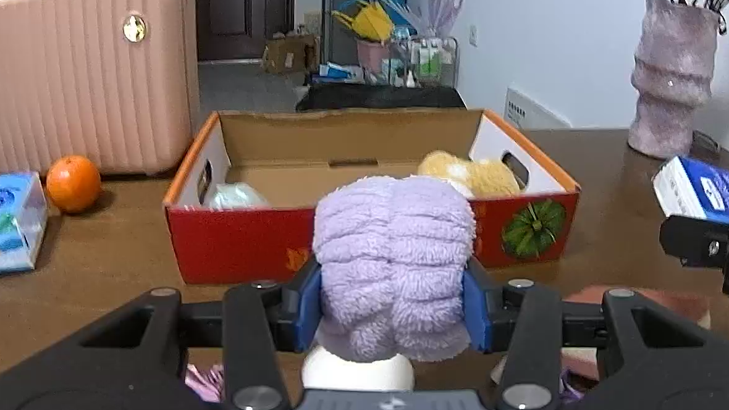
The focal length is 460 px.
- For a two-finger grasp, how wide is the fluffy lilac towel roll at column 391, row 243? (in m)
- Around 0.042 meters, I'd say.
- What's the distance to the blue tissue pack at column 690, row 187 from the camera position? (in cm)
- Roughly 18.2 centimeters.
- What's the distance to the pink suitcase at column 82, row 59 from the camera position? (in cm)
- The pink suitcase at column 82, row 59 sits about 40.8 centimeters away.
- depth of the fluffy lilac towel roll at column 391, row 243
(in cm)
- The fluffy lilac towel roll at column 391, row 243 sits about 13.5 centimeters away.
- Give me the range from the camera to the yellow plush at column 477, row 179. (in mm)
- I'd estimate 421 millimeters.
